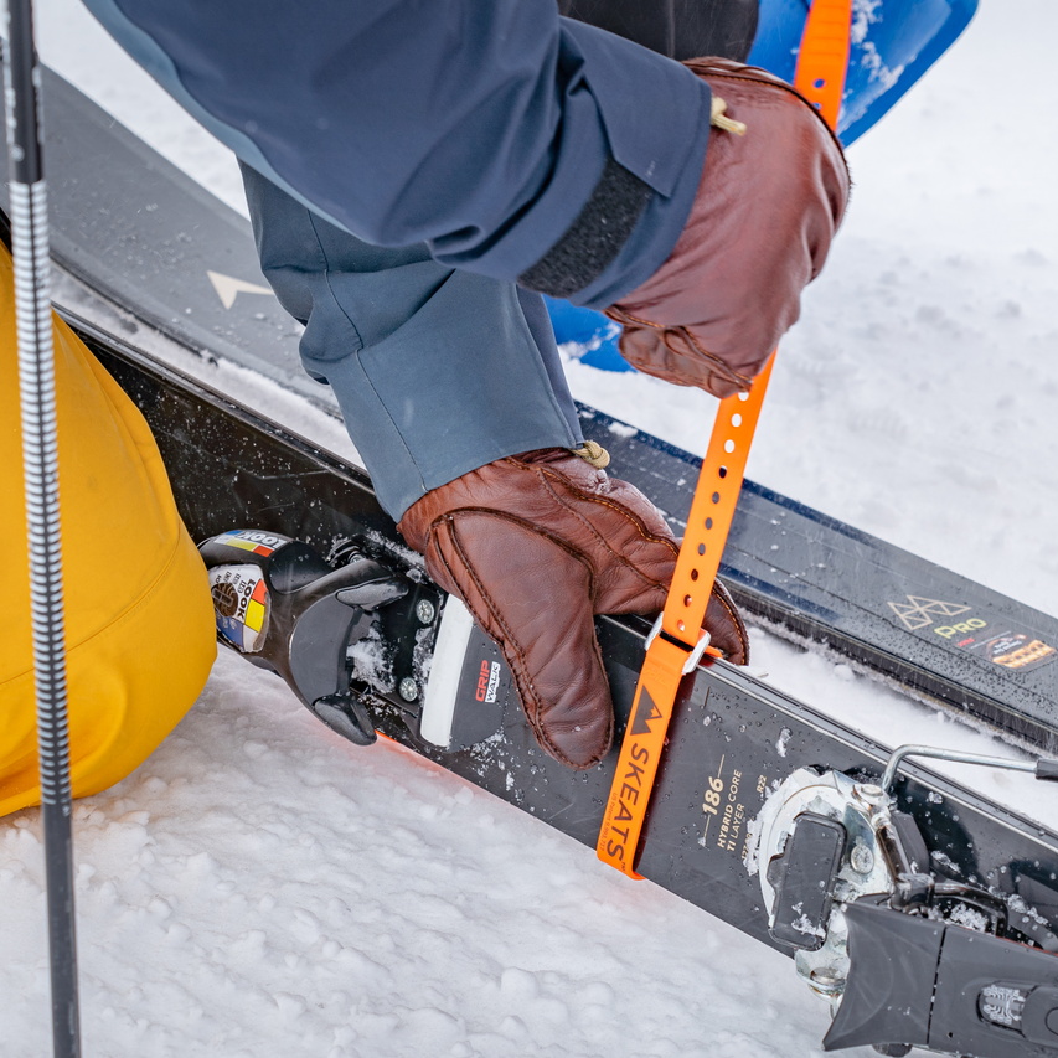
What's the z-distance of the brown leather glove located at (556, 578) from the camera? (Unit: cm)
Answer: 91.9 cm or so.
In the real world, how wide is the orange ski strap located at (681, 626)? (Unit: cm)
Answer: About 2.3 cm.
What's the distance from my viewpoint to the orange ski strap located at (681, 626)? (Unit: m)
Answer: Somewhere near 0.912 m.
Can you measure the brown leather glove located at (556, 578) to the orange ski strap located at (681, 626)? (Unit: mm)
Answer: Best guess: 62 mm.
